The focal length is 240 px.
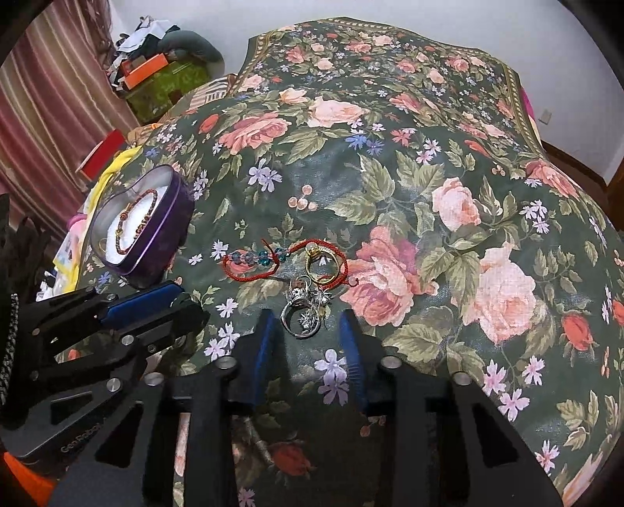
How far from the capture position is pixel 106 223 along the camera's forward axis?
0.171 m

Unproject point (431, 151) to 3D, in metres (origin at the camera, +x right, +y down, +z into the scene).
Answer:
(0.088, -0.074, 0.139)

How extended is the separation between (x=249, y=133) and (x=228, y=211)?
7.2 centimetres

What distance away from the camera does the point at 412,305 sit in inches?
4.48

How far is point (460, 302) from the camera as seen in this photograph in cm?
10.0

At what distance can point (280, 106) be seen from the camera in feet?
0.661

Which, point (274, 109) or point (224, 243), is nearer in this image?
point (224, 243)

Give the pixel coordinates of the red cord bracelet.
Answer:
(276,260)

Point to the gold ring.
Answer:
[321, 265]

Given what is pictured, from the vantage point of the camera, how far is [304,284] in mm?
137

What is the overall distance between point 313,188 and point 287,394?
0.122 meters

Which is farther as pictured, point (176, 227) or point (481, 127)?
point (481, 127)

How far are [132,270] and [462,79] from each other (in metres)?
0.682

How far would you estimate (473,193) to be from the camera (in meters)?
0.126

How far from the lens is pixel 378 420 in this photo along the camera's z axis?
0.286ft

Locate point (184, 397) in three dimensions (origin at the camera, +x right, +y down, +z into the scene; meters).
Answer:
(-0.038, 0.044, 0.060)

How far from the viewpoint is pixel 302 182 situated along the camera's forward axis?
152 millimetres

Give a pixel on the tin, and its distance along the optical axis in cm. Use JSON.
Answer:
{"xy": [163, 234], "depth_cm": 15.2}

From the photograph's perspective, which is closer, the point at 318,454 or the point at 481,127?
the point at 318,454

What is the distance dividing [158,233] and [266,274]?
0.084 meters
